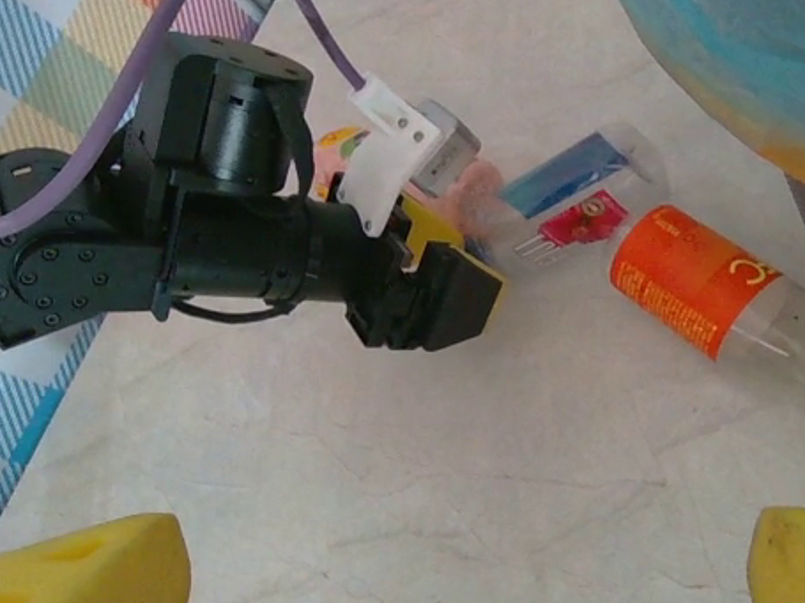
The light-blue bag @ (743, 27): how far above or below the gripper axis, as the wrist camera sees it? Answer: In the wrist view, the vertical jog that puts the tool tip in line with the light-blue bag is 2.2 inches up.
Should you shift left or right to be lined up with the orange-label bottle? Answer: To line up with the orange-label bottle, the gripper must shift right.
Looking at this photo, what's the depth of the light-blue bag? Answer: The light-blue bag appears at a camera distance of 6.6 inches.
